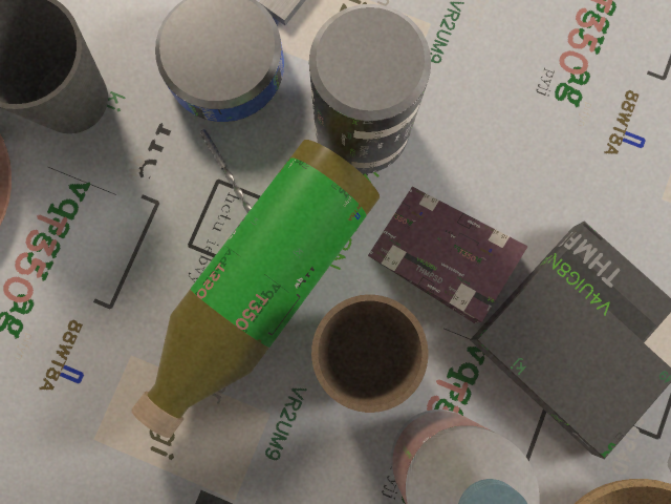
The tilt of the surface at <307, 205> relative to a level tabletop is 2 degrees.
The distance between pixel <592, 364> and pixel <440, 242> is 125 millimeters.
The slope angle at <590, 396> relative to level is 0 degrees.
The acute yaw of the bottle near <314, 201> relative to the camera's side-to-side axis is 54 degrees.
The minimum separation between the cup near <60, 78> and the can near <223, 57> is 39 millimeters.
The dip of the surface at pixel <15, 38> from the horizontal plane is 82 degrees.
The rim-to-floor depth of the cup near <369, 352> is 74 millimeters.
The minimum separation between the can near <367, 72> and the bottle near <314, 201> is 6 millimeters.
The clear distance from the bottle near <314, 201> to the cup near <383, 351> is 21 millimeters.
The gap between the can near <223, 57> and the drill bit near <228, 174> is 7 millimeters.
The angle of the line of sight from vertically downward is 8 degrees.
